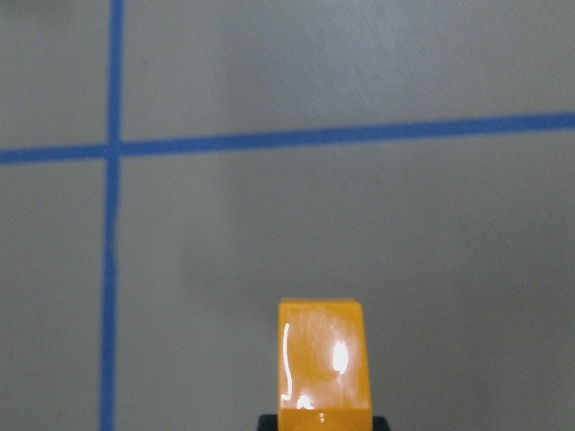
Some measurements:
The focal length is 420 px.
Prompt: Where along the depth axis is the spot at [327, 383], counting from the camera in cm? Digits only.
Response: 14.0

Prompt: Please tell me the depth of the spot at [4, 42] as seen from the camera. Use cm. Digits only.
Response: 28.1

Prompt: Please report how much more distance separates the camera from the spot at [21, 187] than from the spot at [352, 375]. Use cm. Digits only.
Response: 12.7

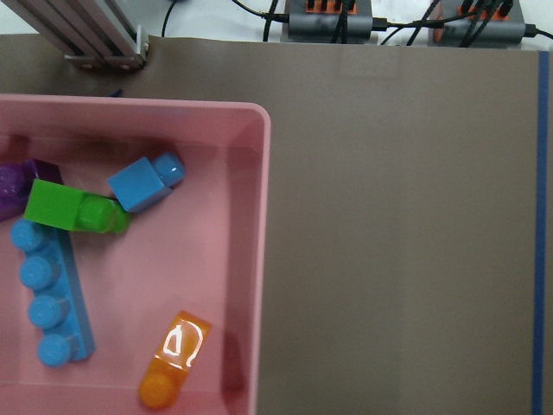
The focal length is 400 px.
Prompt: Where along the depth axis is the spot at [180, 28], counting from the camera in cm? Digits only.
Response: 47.4

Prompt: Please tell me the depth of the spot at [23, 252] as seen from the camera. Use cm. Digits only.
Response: 36.2

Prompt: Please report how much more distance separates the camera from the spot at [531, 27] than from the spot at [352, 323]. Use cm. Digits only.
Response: 9.9

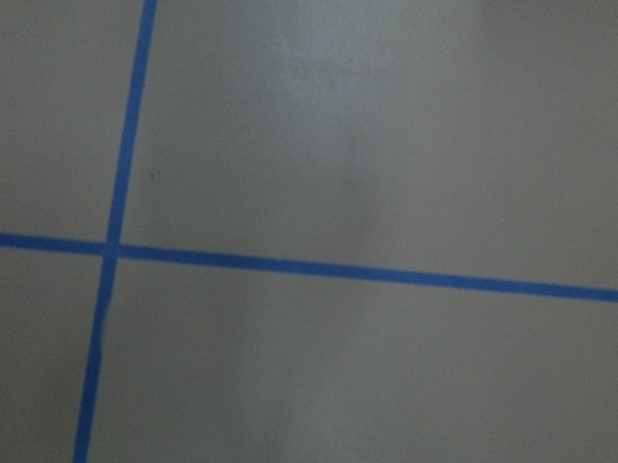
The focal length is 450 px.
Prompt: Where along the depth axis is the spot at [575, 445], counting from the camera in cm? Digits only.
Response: 33.5

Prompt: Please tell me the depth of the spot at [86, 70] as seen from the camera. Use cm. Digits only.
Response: 32.8

